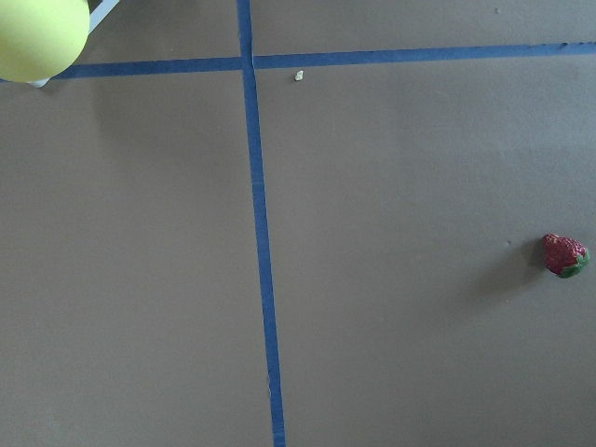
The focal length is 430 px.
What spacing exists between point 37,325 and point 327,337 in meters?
0.227

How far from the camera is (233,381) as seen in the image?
13.87 inches

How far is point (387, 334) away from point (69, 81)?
31.9 centimetres

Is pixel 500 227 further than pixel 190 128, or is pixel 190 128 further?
pixel 500 227

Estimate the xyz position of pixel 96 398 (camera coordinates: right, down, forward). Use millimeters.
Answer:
(-160, 136, 343)

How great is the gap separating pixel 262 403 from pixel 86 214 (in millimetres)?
205

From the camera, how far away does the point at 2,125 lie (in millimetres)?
321

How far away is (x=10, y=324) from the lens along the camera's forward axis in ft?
1.090

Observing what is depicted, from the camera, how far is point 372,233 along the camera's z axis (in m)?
0.354

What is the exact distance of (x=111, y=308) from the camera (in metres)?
0.339

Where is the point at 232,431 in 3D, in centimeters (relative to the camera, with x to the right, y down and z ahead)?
(-5.4, 16.9, 35.5)

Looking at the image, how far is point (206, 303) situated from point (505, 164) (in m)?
0.271

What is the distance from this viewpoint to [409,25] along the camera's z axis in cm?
34.4

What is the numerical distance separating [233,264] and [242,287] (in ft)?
0.067

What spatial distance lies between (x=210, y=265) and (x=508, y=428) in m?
0.295

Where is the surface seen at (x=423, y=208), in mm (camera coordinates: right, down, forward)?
(103, -15, 357)

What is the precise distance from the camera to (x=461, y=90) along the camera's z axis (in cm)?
35.2

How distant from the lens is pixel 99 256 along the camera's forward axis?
33.5cm

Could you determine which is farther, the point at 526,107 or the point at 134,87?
the point at 526,107

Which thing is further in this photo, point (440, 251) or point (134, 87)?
point (440, 251)

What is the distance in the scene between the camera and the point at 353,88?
0.344 metres
